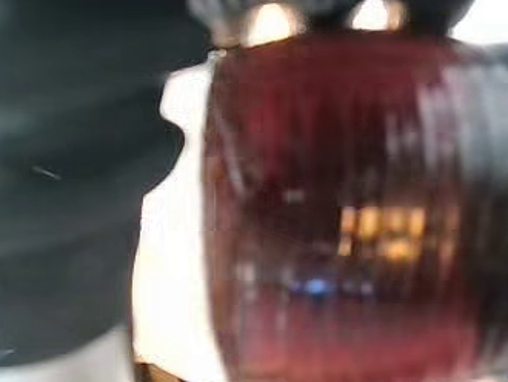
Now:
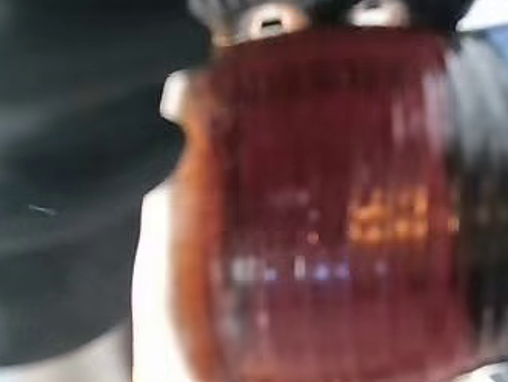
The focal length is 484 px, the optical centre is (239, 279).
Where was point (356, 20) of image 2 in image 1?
moved
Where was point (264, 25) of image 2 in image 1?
moved
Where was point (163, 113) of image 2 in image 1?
on the gripper
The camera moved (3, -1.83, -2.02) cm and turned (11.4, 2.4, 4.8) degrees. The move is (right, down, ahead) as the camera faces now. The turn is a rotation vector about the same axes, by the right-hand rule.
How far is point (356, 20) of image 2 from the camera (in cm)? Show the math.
Same point in image 1: it moved, so can't triangulate
Depth ≈ 8.3 cm
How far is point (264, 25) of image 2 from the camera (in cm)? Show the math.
Same point in image 1: it moved, so can't triangulate
Depth ≈ 8.3 cm
